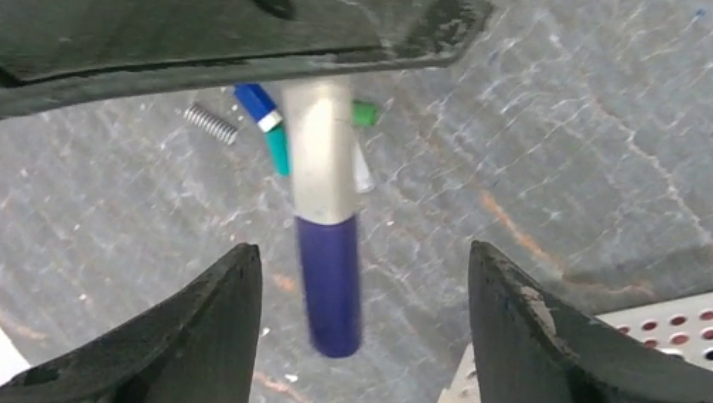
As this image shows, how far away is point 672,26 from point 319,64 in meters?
0.234

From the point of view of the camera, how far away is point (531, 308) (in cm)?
10.0

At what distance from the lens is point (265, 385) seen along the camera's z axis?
1.684ft

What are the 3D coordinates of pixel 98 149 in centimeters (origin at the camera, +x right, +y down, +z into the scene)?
(-18.9, -3.9, 45.1)

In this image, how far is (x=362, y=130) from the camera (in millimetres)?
361

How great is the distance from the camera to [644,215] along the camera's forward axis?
12.68 inches

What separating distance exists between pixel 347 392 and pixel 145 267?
18.9 centimetres

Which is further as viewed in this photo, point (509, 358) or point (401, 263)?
point (401, 263)

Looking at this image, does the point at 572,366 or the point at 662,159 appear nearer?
the point at 572,366

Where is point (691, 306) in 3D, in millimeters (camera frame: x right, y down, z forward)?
(179, 56, 322)

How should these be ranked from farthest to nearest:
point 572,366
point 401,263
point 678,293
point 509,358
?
1. point 401,263
2. point 678,293
3. point 509,358
4. point 572,366

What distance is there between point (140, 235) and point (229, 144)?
0.443 feet

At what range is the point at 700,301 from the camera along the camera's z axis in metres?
0.321

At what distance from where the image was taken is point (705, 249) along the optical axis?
318 mm

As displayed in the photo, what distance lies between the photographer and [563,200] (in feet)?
1.099

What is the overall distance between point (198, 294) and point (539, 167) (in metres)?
0.258

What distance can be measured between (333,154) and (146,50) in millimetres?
38

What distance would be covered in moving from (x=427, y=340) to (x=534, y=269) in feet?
0.322

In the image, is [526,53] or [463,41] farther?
[526,53]

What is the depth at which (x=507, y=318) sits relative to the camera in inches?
4.10

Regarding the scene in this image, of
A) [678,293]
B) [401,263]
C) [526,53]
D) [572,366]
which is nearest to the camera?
[572,366]

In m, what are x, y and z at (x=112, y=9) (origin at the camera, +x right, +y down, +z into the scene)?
(-0.036, -0.029, 0.091)

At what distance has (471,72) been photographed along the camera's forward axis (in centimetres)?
31.9
